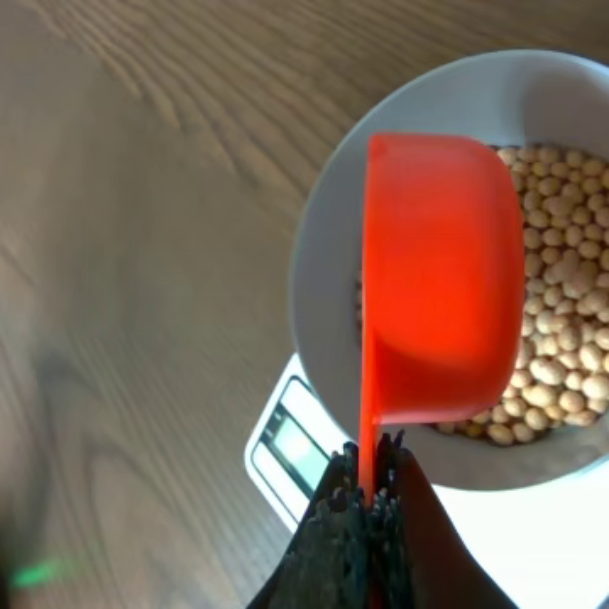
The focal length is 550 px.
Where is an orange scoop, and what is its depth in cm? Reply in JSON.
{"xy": [442, 239], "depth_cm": 9.6}
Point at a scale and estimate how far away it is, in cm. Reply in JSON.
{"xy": [559, 535], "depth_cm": 18.0}
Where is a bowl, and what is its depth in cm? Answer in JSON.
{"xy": [510, 98], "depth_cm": 16.0}
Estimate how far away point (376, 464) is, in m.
0.09
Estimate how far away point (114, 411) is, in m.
0.36
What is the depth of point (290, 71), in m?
0.32
